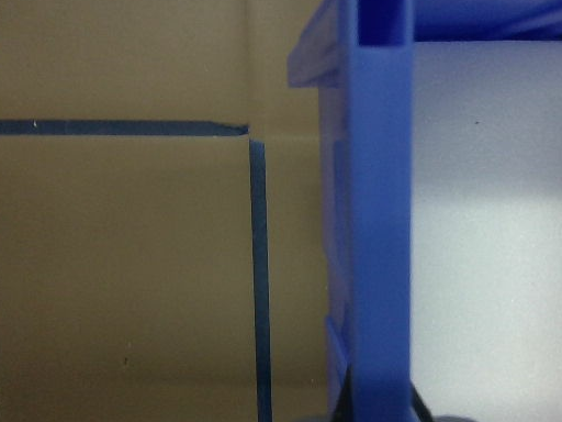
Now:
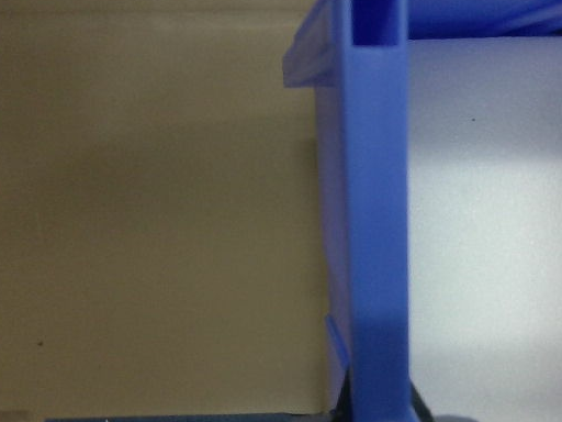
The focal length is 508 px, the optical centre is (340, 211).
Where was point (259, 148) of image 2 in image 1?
out of view
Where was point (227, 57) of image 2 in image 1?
out of view
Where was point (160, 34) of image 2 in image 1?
out of view
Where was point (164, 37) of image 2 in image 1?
out of view
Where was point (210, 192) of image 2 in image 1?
out of view
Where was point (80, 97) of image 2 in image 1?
out of view
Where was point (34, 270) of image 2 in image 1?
out of view
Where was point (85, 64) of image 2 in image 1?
out of view
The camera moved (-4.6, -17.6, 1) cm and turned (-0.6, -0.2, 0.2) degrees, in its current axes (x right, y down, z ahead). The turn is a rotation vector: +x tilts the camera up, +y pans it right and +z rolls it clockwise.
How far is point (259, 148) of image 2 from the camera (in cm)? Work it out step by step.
Same point in image 1: out of view, so can't triangulate
Estimated depth ≈ 29.5 cm
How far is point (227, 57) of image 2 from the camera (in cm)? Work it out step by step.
Same point in image 1: out of view, so can't triangulate
Estimated depth ≈ 28.6 cm
